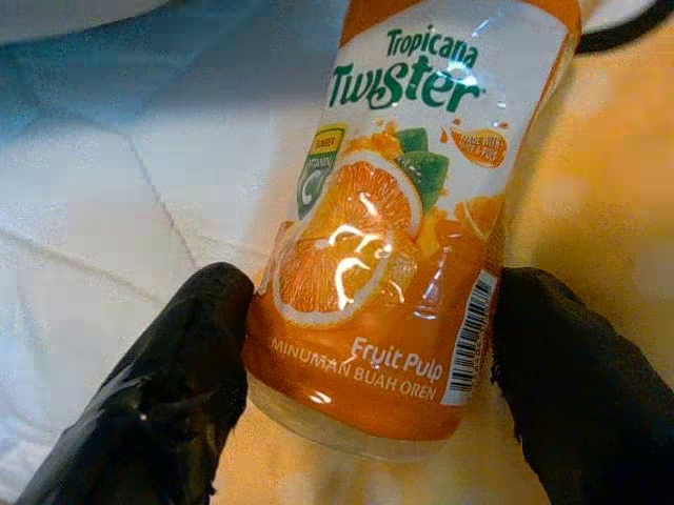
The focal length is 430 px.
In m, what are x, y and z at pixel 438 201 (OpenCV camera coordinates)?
(0.018, -0.008, 0.076)

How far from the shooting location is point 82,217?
14.1 cm

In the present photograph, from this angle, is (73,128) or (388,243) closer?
(388,243)

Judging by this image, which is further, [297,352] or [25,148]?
[25,148]

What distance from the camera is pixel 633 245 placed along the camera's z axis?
0.095 metres

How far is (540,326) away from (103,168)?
13.9 centimetres

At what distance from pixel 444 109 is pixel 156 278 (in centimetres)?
9.9

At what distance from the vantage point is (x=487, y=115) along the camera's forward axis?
79mm

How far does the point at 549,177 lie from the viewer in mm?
103

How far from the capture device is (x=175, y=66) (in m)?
0.145

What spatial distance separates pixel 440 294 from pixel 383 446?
0.029 m

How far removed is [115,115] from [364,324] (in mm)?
124

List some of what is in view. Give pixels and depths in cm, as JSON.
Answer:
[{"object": "orange Tropicana Twister juice bottle", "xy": [411, 230], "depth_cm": 7.5}]

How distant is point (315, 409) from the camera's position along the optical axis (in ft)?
0.247

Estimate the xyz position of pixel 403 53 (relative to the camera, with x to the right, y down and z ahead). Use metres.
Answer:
(0.013, -0.036, 0.079)

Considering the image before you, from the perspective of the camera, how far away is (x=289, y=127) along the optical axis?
131 mm

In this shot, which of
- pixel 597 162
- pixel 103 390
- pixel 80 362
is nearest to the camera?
pixel 103 390

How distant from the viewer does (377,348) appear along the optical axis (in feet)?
0.240
